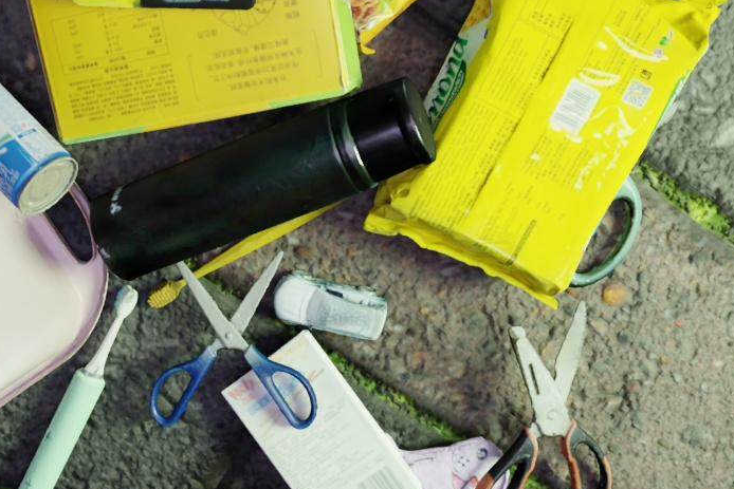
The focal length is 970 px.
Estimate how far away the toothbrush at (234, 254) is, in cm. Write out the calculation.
Edge pixels: (151, 307), (321, 208)
Physical size across the line of sight ~ 15.2 cm
Size in the image = sqrt((321 - 151)**2 + (307 - 208)**2) = 197 px
Depth = focal length * physical size / size in the image = 970 * 15.2 / 197 = 74.8 cm
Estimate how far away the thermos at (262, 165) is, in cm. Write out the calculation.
Edge pixels: (97, 245), (426, 113)
Physical size across the line of sight ~ 25.2 cm
Size in the image = sqrt((426 - 97)**2 + (245 - 113)**2) = 354 px
Depth = focal length * physical size / size in the image = 970 * 25.2 / 354 = 69.1 cm
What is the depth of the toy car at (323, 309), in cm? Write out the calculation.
Edge pixels: (273, 292), (386, 317)
Physical size across the line of sight ~ 9.0 cm
Size in the image = sqrt((386 - 273)**2 + (317 - 292)**2) = 116 px
Depth = focal length * physical size / size in the image = 970 * 9.0 / 116 = 75.3 cm
